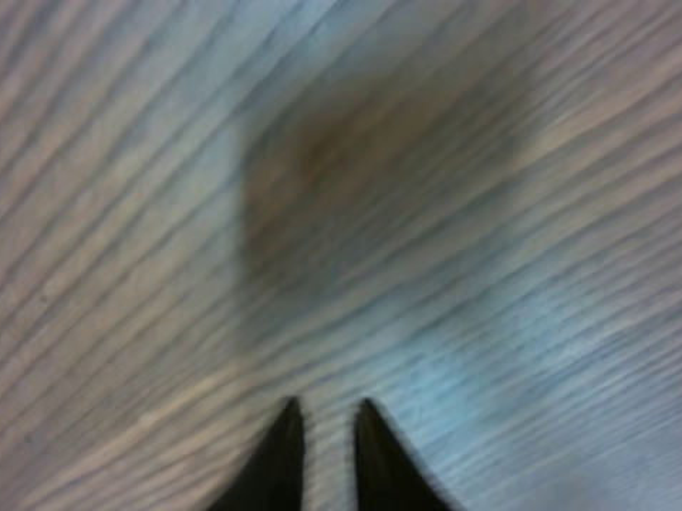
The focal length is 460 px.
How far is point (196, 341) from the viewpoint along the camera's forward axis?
0.16 metres

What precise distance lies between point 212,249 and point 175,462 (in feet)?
0.30

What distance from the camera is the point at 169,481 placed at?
0.18m

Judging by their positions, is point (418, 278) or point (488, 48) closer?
point (488, 48)

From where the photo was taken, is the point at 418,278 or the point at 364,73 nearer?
the point at 364,73

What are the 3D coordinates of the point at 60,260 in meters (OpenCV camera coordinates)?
(-0.093, 0.002, 0.149)

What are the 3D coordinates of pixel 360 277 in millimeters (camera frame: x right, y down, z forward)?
(6, 7, 148)

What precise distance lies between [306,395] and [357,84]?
0.349 ft

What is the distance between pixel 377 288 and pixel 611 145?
0.08 m

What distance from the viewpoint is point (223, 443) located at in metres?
0.17

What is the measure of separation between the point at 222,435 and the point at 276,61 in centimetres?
13.3

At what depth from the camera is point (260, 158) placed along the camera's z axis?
13.5 centimetres

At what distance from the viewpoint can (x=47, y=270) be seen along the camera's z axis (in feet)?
0.49

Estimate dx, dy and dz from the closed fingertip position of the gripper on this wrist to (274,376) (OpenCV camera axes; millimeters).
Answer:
(-20, 9, 68)

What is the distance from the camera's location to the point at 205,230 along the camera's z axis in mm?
144

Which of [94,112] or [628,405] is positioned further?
[628,405]

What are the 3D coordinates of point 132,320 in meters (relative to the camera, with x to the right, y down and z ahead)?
(-0.072, 0.022, 0.157)

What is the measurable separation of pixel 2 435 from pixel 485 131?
21.0 centimetres

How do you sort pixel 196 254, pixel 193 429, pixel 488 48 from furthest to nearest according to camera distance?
pixel 193 429 → pixel 196 254 → pixel 488 48

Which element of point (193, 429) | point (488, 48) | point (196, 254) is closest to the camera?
point (488, 48)

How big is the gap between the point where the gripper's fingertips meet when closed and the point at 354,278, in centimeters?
6.0

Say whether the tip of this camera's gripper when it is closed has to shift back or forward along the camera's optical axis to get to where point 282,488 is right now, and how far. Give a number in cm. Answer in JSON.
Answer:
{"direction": "back", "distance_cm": 3.5}

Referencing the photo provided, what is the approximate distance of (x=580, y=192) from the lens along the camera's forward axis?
136 millimetres

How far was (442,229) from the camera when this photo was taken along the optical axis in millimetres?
142

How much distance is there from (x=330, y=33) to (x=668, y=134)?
0.10 m

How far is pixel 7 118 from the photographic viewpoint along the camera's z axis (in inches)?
5.24

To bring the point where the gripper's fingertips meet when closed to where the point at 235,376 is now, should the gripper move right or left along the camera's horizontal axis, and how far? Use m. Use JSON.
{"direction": "left", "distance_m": 0.035}
